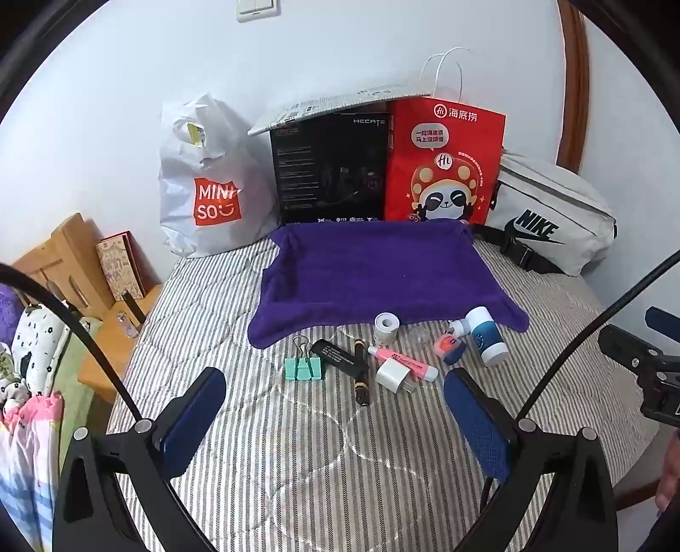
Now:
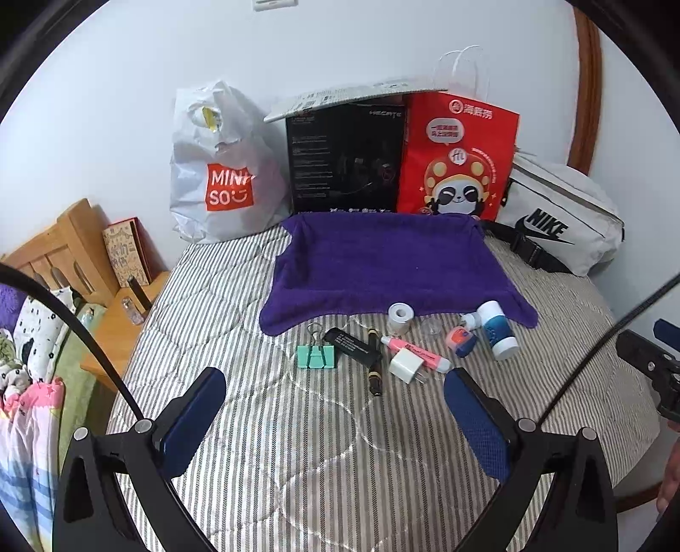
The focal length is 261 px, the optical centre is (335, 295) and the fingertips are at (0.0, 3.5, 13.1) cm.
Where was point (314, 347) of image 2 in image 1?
[301, 360]
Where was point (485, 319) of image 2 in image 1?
[473, 325]
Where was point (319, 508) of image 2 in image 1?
[309, 516]
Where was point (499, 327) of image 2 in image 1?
[487, 332]
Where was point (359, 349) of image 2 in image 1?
[345, 360]
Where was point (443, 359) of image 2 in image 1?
[430, 368]
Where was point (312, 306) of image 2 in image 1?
[300, 318]
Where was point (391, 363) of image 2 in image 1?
[378, 373]
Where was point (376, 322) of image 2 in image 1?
[363, 333]
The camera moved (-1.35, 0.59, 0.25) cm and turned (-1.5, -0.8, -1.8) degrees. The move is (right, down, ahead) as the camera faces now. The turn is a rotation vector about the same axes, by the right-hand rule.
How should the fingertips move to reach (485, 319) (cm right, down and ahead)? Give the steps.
Match in image 1: (473, 325)
Lens distortion: too large to triangulate
Depth ≈ 30.3 cm
Right of the camera ≈ 19.7 cm
Down from the camera ≈ 3.2 cm
From the fingertips = (right, down, depth) - fingertips = (19.7, 3.2, 30.3) - (0.0, 3.5, 13.1) = (19.7, -0.3, 17.2) cm
Would the fingertips close on that exact spot? no
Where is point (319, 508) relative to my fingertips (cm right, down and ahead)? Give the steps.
Match in image 1: (309, 516)
Lens distortion: too large to triangulate
Depth ≈ 18.0 cm
Right of the camera ≈ -1.5 cm
Down from the camera ≈ 19.5 cm
From the fingertips = (right, down, depth) - fingertips = (-1.5, 19.5, 18.0) - (0.0, 3.5, 13.1) = (-1.5, 16.0, 4.9) cm
Would the fingertips close on that exact spot? no
